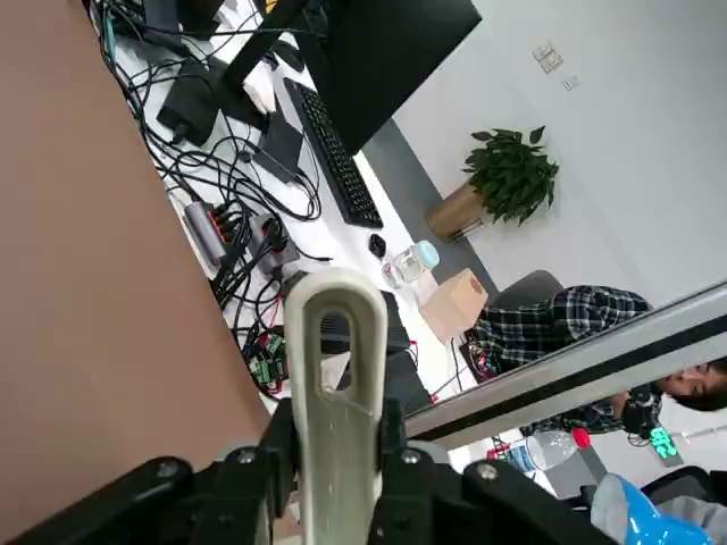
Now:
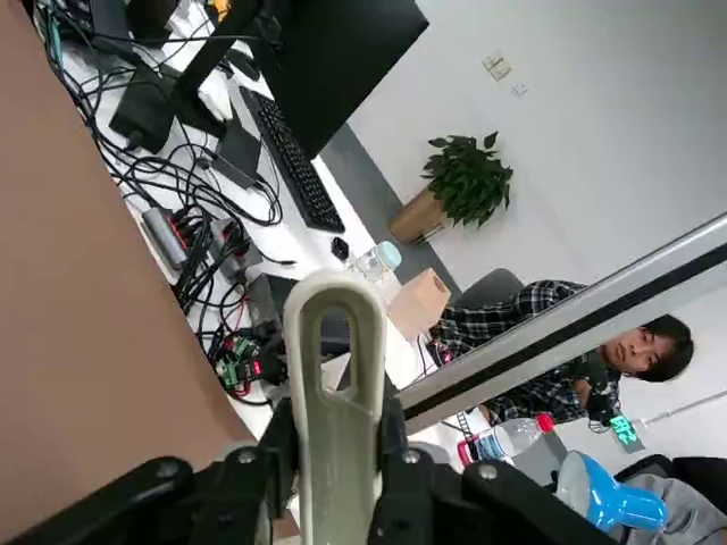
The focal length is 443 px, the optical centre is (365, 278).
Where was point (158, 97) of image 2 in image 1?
[204, 89]
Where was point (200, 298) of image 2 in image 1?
[237, 293]
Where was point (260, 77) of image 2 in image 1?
[305, 69]
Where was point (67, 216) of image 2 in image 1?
[113, 209]
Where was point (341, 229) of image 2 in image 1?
[379, 226]
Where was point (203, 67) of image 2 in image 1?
[249, 59]
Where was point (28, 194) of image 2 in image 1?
[79, 187]
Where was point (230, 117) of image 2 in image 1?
[273, 110]
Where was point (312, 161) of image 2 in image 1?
[354, 156]
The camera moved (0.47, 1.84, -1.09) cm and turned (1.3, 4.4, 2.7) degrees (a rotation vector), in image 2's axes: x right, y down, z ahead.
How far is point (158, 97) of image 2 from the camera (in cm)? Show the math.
In image 1: (204, 89)
Lens distortion: small
With the camera's turn undone = (204, 89) rotated by (-1.3, -4.4, -2.7) degrees = (157, 104)
Shift in y = 104 - 97 = 7 px, too small to triangulate
Depth by eye ≈ 78.9 cm
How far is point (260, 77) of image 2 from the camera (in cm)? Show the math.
In image 1: (305, 69)
Lens distortion: small
With the camera's turn undone = (305, 69) rotated by (-1.3, -4.4, -2.7) degrees = (261, 82)
Shift in y = 82 - 77 = 5 px, too small to triangulate
Depth by eye ≈ 124.1 cm
